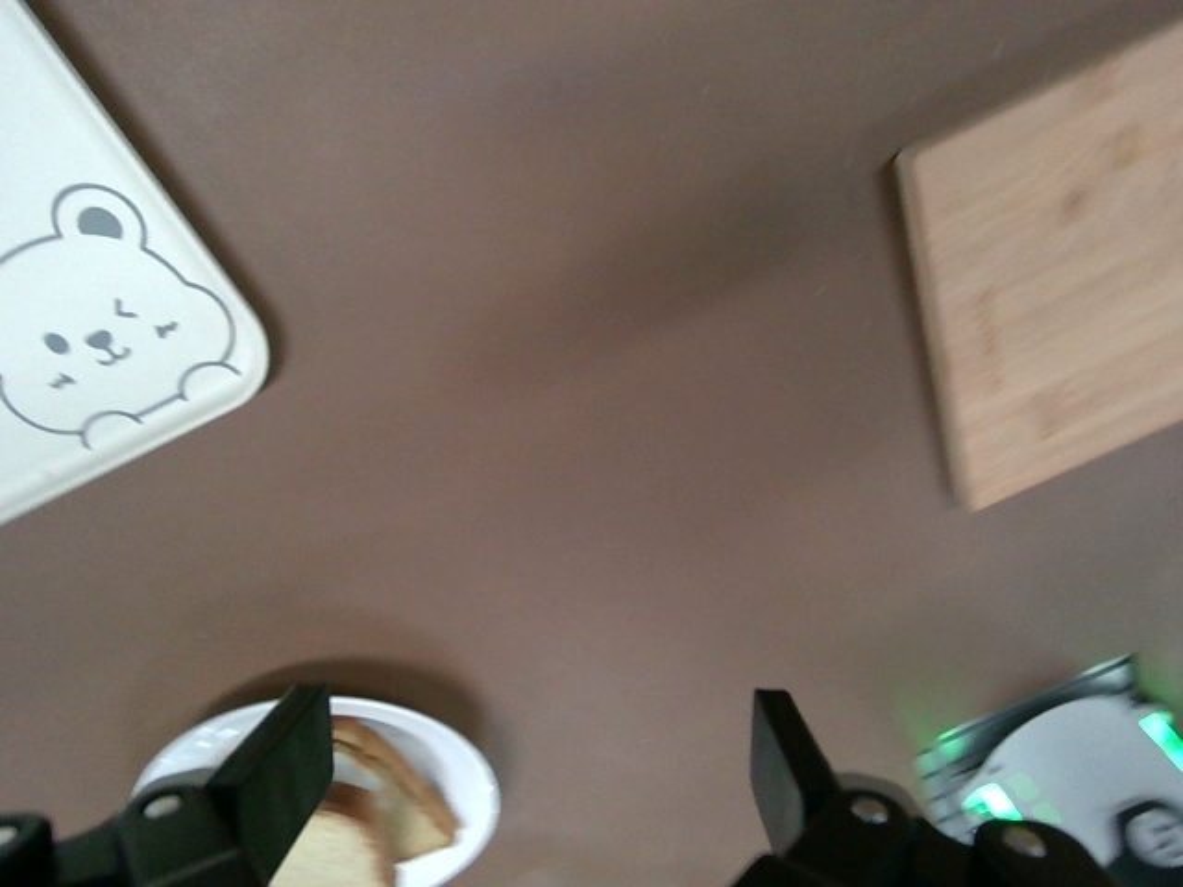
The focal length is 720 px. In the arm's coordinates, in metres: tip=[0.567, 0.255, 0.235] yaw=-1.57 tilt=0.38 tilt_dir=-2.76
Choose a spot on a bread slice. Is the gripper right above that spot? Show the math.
Bread slice: at (420, 821)
Going straight down, the gripper lands at: (502, 356)
Offset right in the picture ≈ -0.077 m
Offset up in the picture ≈ -0.317 m
Picture right, in the arm's axes = (cos(yaw), sin(yaw)) = (cos(-1.57), sin(-1.57)) = (0.001, -1.000)
Picture up, in the arm's axes = (-sin(yaw), cos(yaw)) = (1.000, 0.001)
Move = offset right × picture right + offset up × picture up = -0.077 × (0.001, -1.000) + (-0.317) × (1.000, 0.001) = (-0.317, 0.077) m
Goal = tip + move = (0.567, 0.255) + (-0.317, 0.077) = (0.250, 0.332) m
Length of the move = √((-0.317)² + 0.077²) = 0.326 m
Lined up (within 0.02 m)? 0.326 ≥ 0.02, so no
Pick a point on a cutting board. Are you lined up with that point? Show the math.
Cutting board: at (1045, 207)
Going straight down, the gripper lands at: (502, 356)
Offset right in the picture ≈ 0.286 m
Offset up in the picture ≈ 0.070 m
Picture right, in the arm's axes = (cos(yaw), sin(yaw)) = (cos(-1.57), sin(-1.57)) = (0.001, -1.000)
Picture up, in the arm's axes = (-sin(yaw), cos(yaw)) = (1.000, 0.001)
Move = offset right × picture right + offset up × picture up = 0.286 × (0.001, -1.000) + 0.070 × (1.000, 0.001) = (0.070, -0.286) m
Goal = tip + move = (0.567, 0.255) + (0.070, -0.286) = (0.637, -0.031) m
Length of the move = √(0.070² + (-0.286)²) = 0.294 m
Lined up (within 0.02 m)? 0.294 ≥ 0.02, so no
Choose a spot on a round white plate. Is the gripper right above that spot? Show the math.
Round white plate: at (433, 747)
Going straight down, the gripper lands at: (502, 356)
Offset right in the picture ≈ -0.063 m
Offset up in the picture ≈ -0.261 m
Picture right, in the arm's axes = (cos(yaw), sin(yaw)) = (cos(-1.57), sin(-1.57)) = (0.001, -1.000)
Picture up, in the arm's axes = (-sin(yaw), cos(yaw)) = (1.000, 0.001)
Move = offset right × picture right + offset up × picture up = -0.063 × (0.001, -1.000) + (-0.261) × (1.000, 0.001) = (-0.261, 0.063) m
Goal = tip + move = (0.567, 0.255) + (-0.261, 0.063) = (0.306, 0.318) m
Length of the move = √((-0.261)² + 0.063²) = 0.268 m
Lined up (within 0.02 m)? 0.268 ≥ 0.02, so no
